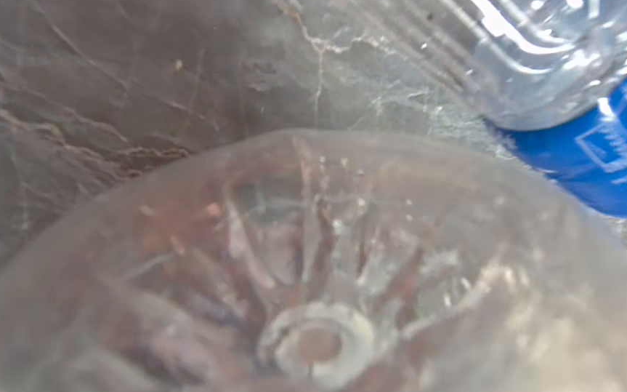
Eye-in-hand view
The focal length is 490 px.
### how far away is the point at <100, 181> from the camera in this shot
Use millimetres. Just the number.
120

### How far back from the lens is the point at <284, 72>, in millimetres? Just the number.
131

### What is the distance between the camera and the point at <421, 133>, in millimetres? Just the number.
150

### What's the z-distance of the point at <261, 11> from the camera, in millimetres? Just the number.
126

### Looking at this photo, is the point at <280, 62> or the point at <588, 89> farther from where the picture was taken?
point at <280, 62>

